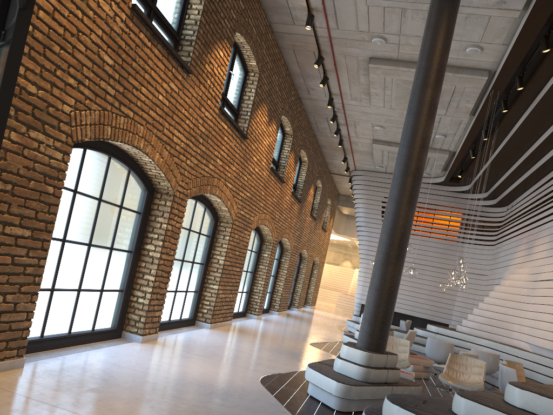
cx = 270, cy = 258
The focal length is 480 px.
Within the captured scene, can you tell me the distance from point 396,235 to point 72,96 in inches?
156

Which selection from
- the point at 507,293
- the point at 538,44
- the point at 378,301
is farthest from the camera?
the point at 507,293

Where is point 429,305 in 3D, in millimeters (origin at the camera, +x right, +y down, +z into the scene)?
(5913, 1739, 17808)

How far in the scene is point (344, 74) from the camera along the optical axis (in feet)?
35.6

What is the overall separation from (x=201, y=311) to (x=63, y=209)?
15.8ft

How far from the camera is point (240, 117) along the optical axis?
941cm

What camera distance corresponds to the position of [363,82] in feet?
36.2

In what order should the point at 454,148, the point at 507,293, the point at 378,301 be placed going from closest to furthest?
1. the point at 378,301
2. the point at 507,293
3. the point at 454,148

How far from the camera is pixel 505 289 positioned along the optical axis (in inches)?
488

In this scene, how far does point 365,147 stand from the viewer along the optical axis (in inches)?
629

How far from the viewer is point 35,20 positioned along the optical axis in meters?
3.88

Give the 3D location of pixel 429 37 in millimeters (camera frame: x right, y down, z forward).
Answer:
(2043, -2857, 6131)

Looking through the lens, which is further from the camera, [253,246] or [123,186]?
[253,246]

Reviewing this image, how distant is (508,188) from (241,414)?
13434mm

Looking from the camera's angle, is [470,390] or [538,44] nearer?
[470,390]

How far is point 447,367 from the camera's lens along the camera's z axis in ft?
25.0

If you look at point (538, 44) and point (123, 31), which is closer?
point (123, 31)

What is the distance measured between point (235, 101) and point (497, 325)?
331 inches

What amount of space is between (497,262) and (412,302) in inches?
144

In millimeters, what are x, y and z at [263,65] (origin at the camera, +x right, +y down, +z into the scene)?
(-154, -3855, 9496)

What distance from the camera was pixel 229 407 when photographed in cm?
476

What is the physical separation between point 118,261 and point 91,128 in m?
2.19

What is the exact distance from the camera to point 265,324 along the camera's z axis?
1258 cm
